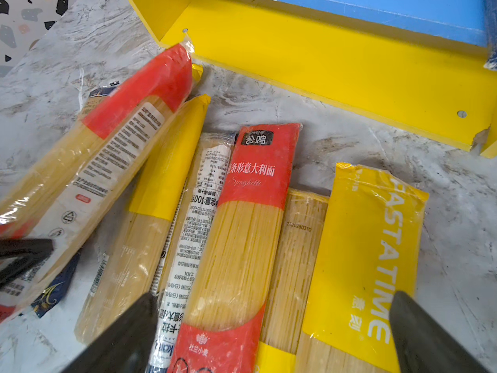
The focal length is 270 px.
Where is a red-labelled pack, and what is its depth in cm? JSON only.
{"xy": [220, 330], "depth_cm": 22.5}
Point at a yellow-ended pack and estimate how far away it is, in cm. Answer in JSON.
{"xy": [367, 258], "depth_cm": 22.2}
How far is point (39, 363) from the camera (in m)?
0.28
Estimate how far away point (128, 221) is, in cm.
28.3
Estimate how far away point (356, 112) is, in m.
0.34
